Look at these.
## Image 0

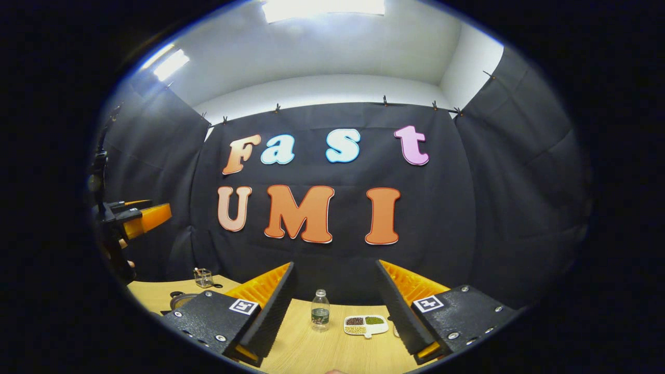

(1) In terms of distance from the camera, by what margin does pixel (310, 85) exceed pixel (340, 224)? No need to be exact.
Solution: ~84 cm.
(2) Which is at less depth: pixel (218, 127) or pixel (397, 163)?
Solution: Pixel (397, 163).
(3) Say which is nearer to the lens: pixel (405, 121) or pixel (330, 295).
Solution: Pixel (330, 295).
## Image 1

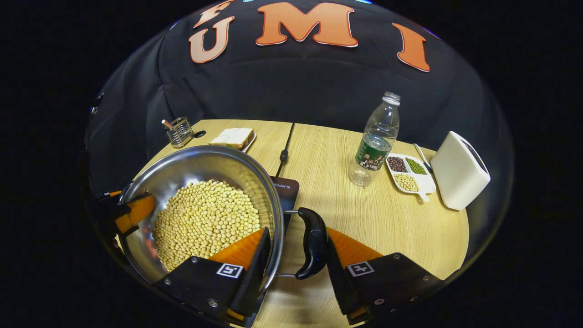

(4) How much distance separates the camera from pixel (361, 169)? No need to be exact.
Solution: ~29 cm.
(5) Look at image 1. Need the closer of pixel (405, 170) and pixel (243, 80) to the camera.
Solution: Pixel (405, 170).
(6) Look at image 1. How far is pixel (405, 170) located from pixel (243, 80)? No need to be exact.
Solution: ~69 cm.
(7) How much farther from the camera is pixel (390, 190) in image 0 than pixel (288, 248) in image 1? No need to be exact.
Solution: 57 cm.
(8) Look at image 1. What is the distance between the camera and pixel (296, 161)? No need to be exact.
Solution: ~38 cm.
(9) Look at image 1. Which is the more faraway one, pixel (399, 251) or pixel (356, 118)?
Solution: Pixel (356, 118).
